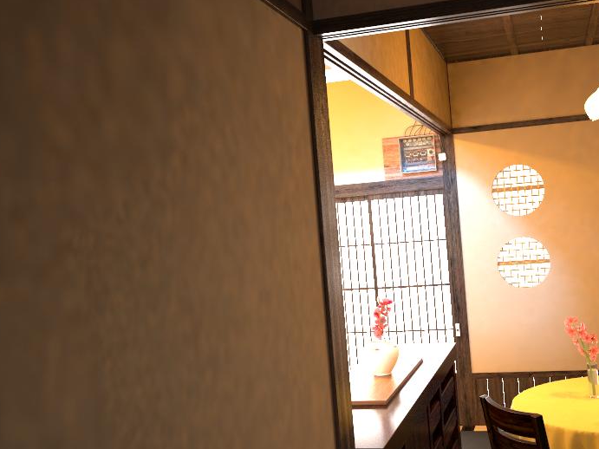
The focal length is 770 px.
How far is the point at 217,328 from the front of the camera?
1777 mm

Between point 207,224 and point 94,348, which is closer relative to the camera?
point 94,348

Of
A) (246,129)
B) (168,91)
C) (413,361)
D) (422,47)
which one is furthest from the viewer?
(422,47)

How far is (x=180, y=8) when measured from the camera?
1724 millimetres

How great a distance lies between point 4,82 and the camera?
1156 mm

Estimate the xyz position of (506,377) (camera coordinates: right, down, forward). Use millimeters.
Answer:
(1709, 1263, 6251)

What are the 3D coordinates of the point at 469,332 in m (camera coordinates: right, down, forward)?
(1.42, 0.90, 6.35)

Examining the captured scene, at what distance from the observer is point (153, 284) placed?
1520 mm

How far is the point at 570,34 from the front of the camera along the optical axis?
561 cm

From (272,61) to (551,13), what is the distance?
332 centimetres

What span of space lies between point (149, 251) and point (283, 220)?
79 centimetres

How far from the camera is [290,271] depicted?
2.29 meters

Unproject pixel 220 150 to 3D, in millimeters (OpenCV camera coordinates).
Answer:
(-190, -179, 1871)

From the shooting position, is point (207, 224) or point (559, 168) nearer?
point (207, 224)

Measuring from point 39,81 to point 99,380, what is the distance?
501 mm

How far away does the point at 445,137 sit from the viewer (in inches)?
251

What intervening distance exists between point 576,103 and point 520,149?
0.57 m

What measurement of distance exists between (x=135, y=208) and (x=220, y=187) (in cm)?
40

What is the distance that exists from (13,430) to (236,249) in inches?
34.1

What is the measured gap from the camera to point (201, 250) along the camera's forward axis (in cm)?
173

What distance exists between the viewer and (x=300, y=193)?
2428 mm

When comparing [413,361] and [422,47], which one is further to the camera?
[422,47]

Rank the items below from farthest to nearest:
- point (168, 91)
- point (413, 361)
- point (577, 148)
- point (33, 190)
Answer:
1. point (577, 148)
2. point (413, 361)
3. point (168, 91)
4. point (33, 190)
